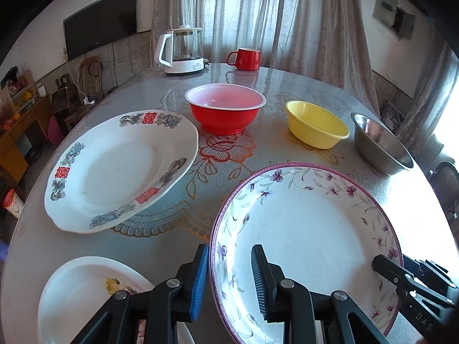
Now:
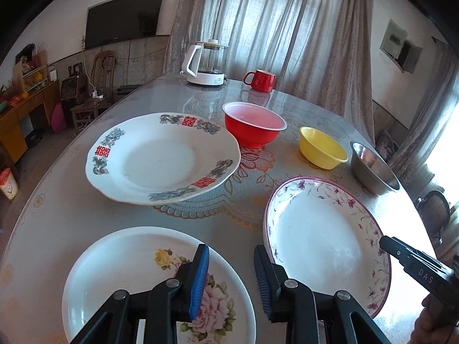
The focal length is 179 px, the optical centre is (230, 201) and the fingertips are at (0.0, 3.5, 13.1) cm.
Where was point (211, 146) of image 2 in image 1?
[171, 142]
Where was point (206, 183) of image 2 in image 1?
[149, 195]
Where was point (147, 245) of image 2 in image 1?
[95, 275]
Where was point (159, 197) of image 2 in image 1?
[99, 221]
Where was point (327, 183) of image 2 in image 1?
[316, 169]
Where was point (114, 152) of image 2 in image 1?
[73, 170]
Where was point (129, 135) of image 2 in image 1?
[89, 147]
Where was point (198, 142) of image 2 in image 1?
[158, 140]
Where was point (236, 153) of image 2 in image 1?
[193, 148]
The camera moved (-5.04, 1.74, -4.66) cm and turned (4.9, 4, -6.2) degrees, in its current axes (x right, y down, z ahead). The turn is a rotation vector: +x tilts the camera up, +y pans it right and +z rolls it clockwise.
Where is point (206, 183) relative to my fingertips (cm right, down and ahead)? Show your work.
Same point in image 1: (149, 195)
Lens distortion: too large to triangulate
Depth by eye ≈ 17.4 cm
Right of the camera = (x - centre x) * depth / focal length = (206 - 230) * 17.4 / 179 = -2.3 cm
Down from the camera = (y - centre y) * depth / focal length = (183 - 201) * 17.4 / 179 = -1.7 cm
From the fingertips = (right, down, depth) - fingertips = (-2.3, -1.7, 17.4) - (0.0, 3.5, 13.1) = (-2.3, -5.2, 4.3) cm
If I closed now, would that point be between the fingertips? no
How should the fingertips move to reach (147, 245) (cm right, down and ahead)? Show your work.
Same point in image 1: (95, 275)
Lens distortion: too large to triangulate
Depth by eye ≈ 13.7 cm
Right of the camera ≈ -7.1 cm
Down from the camera ≈ 3.8 cm
From the fingertips = (right, down, depth) - fingertips = (-7.1, 3.8, 13.7) - (0.0, 3.5, 13.1) = (-7.1, 0.3, 0.6) cm
If I closed now, would that point be between the fingertips? no
